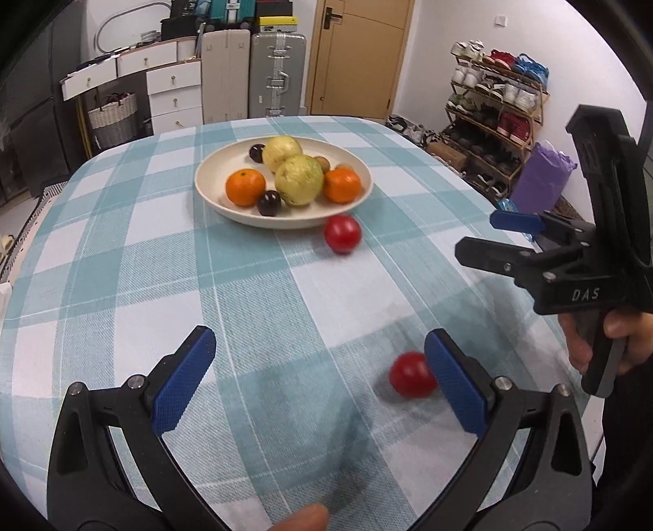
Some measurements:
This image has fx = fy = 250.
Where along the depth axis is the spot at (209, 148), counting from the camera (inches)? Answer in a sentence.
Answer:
As far as I can tell, the spot at (209, 148) is 15.6 in from the camera.
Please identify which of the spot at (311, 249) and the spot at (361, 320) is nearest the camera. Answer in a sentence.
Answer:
Of the spot at (311, 249) and the spot at (361, 320), the lower depth value goes to the spot at (361, 320).
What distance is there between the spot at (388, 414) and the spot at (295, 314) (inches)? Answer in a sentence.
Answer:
The Euclidean distance from the spot at (388, 414) to the spot at (295, 314) measures 4.2 in.
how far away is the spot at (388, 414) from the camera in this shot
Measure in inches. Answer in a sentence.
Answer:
Seen from the camera, the spot at (388, 414) lies at a depth of 5.8 in.
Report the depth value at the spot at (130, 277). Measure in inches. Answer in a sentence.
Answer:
Along the camera's viewing axis, the spot at (130, 277) is 7.6 in out.
